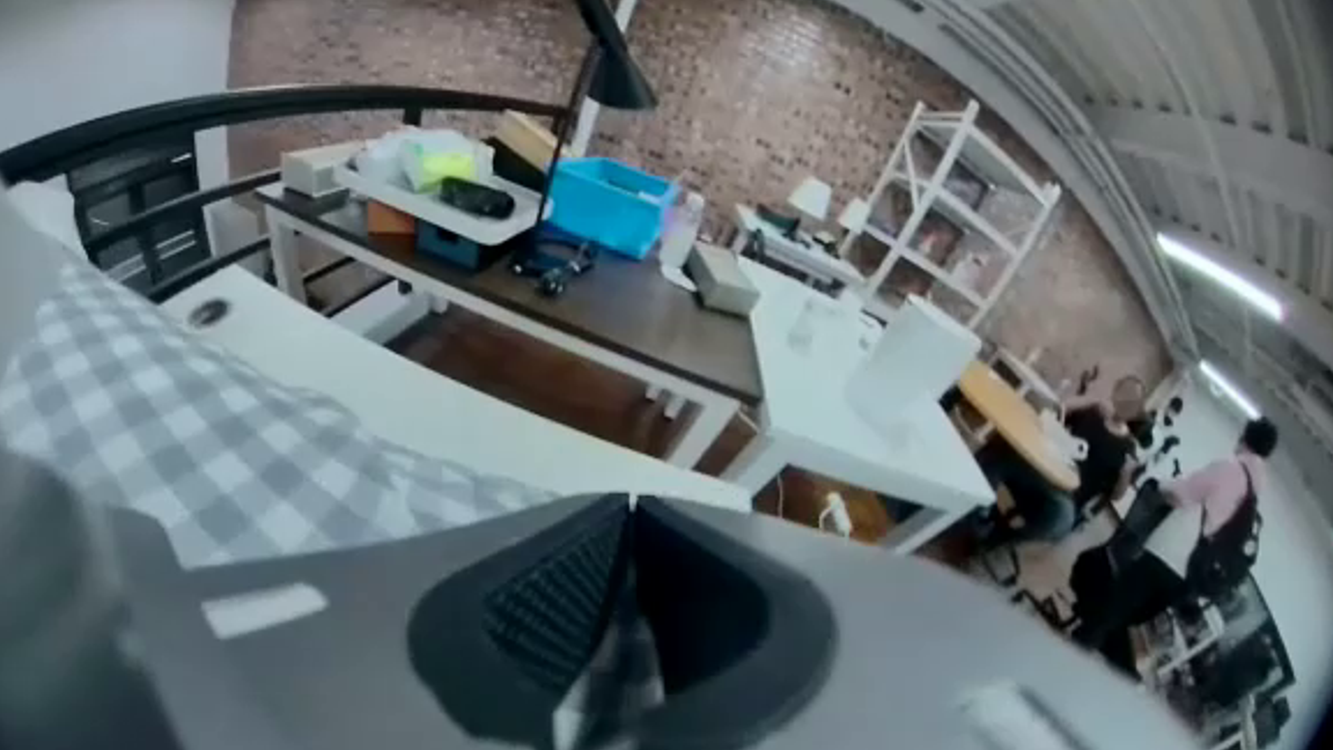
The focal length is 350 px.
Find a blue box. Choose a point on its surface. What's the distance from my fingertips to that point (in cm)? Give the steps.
Where the fingertips would meet: pixel (610, 489), depth: about 10.7 cm
Blue box: pixel (609, 204), depth: about 79.7 cm
Forward = object depth - fingertip depth = 79.7 - 10.7 = 69.0 cm
Right of the fingertips: about -4.5 cm
Down from the fingertips: about -33.8 cm
Total distance = sqrt(forward^2 + right^2 + down^2) = sqrt(69.0^2 + (-4.5)^2 + (-33.8)^2) = 77.0 cm
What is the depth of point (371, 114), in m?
2.616
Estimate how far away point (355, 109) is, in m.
0.797
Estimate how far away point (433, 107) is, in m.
1.119
